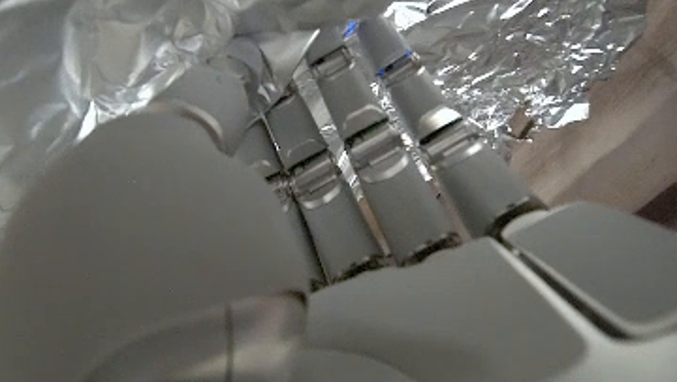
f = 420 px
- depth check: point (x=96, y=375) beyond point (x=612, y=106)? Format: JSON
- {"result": false}
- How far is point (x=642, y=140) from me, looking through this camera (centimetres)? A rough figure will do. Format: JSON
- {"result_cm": 46}
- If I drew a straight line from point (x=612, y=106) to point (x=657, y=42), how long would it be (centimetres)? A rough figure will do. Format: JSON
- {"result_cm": 7}
